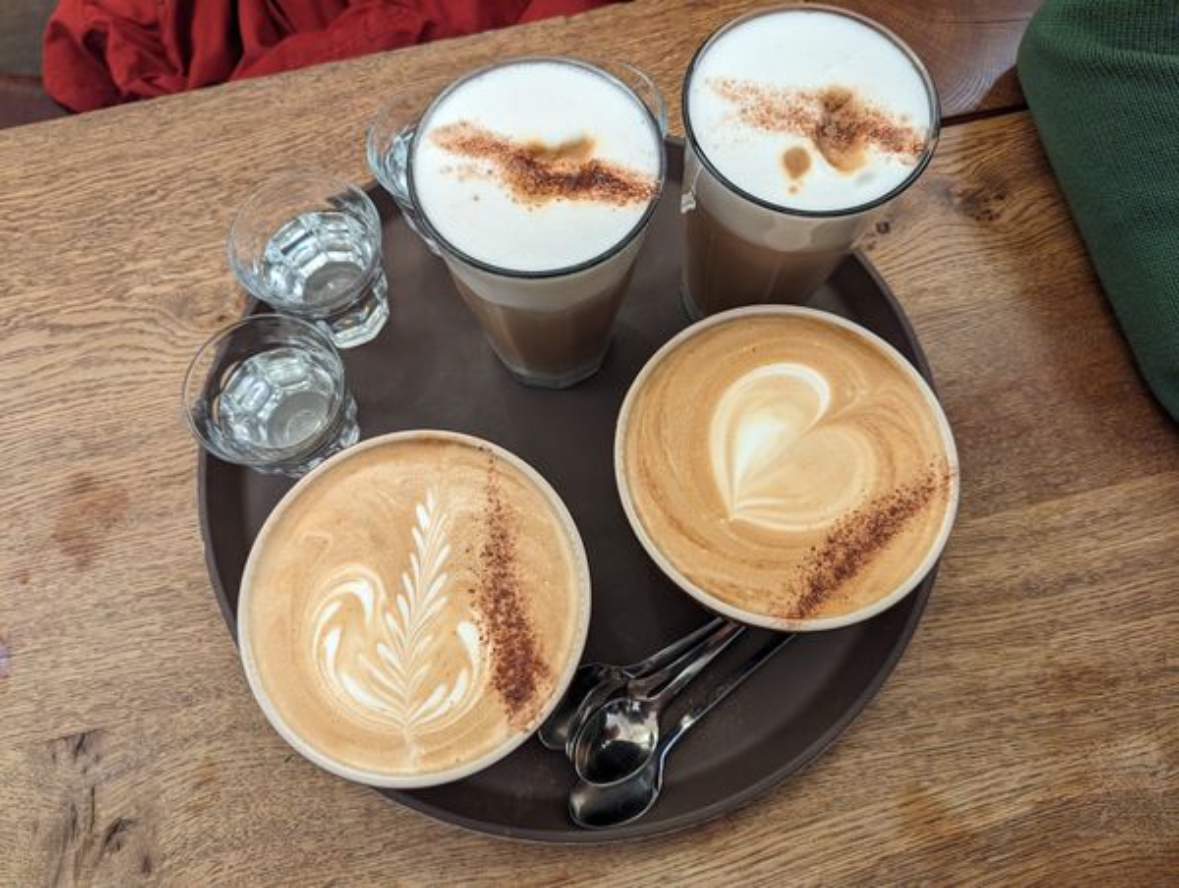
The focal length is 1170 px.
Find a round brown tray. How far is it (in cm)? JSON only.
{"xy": [623, 574], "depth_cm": 44.3}
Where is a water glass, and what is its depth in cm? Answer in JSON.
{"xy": [270, 395], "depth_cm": 47.6}
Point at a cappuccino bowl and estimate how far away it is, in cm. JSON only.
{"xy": [415, 608], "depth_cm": 39.7}
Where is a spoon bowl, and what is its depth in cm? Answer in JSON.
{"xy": [617, 798], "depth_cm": 40.8}
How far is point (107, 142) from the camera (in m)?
0.51
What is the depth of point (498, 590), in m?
0.40
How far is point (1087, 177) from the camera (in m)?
0.48
